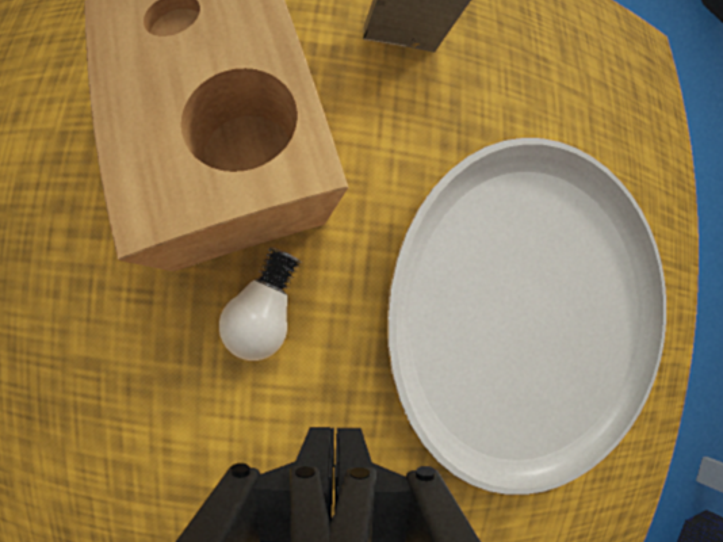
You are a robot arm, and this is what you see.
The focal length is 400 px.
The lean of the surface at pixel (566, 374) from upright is 90°.
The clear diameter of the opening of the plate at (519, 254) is 164 mm.
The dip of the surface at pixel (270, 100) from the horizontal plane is 90°.
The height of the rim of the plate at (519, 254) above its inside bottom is 13 mm.
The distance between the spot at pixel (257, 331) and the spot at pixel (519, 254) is 122 mm.
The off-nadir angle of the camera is 12°.
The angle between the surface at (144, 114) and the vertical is 90°.
